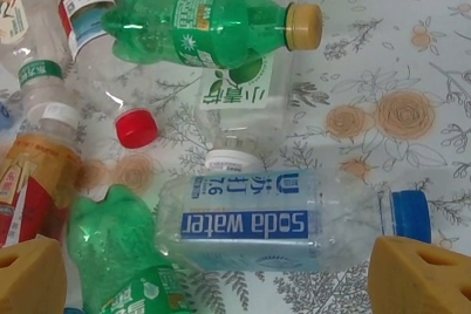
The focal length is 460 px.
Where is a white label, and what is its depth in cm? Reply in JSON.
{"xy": [8, 2], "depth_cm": 45.1}
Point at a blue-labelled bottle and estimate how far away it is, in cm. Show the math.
Location: (292, 219)
Edges: (157, 220), (429, 220)
Apparent span = 429 - 157 = 272 px
Physical span ~ 15.8 cm
Distance from the camera = focal length * physical span / apparent span = 460 * 15.8 / 272 = 26.7 cm
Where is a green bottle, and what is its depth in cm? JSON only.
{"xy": [196, 24], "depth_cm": 30.6}
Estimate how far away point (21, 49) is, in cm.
43.3
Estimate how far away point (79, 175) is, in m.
0.398
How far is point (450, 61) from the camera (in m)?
0.335
